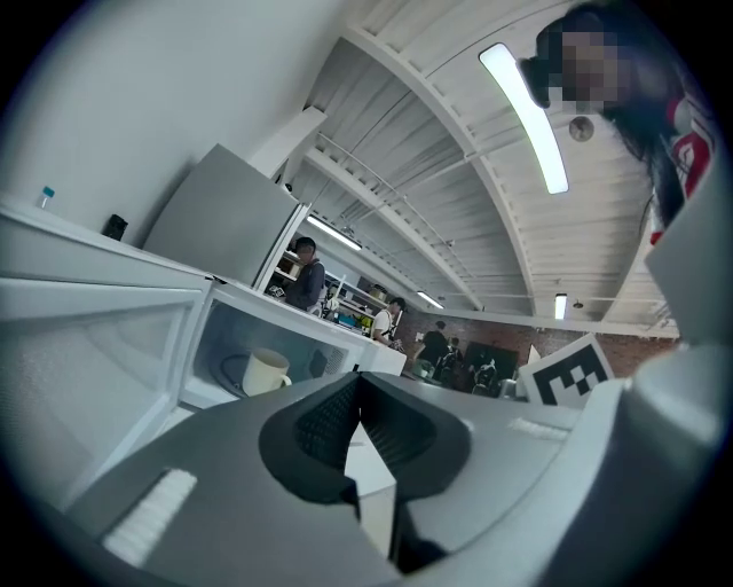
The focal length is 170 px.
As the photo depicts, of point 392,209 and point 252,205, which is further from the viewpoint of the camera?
point 392,209

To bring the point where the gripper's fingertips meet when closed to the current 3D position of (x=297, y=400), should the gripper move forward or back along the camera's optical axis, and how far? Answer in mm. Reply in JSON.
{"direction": "back", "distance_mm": 43}

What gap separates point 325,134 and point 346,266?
254.6 cm

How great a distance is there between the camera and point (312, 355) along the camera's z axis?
497 millimetres

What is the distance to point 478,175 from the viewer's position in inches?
54.73

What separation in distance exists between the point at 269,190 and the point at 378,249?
9.928 feet

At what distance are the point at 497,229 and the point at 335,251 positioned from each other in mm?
2884

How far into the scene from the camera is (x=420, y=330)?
4033 mm

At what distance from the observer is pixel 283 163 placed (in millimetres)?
1185

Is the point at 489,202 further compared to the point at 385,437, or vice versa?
the point at 489,202

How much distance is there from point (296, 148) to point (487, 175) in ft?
5.681

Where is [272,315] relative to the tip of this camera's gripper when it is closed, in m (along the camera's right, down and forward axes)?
(-0.163, -0.014, 0.156)

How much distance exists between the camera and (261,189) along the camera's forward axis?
2.004 ft

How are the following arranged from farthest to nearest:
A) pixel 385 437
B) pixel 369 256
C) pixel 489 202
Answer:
1. pixel 369 256
2. pixel 489 202
3. pixel 385 437

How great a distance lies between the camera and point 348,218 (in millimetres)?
2958

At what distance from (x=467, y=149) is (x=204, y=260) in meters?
1.865

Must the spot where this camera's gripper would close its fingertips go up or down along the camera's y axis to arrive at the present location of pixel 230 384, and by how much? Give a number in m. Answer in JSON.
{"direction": "down", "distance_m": 0.139}

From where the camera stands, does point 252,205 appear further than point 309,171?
No

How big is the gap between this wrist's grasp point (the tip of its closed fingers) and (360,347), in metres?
0.253

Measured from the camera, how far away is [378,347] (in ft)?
1.141

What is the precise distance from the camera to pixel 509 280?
2.731 metres

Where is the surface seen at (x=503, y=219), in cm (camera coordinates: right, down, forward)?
(150.5, -79.6, 151.0)

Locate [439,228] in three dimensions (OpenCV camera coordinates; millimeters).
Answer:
(1115, -963, 2408)

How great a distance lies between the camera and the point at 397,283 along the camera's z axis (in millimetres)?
4038

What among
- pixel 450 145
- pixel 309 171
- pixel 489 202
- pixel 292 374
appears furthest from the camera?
pixel 309 171

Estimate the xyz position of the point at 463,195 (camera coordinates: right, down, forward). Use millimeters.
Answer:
(1140, -1130, 1702)

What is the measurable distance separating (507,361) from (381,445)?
434.4 cm
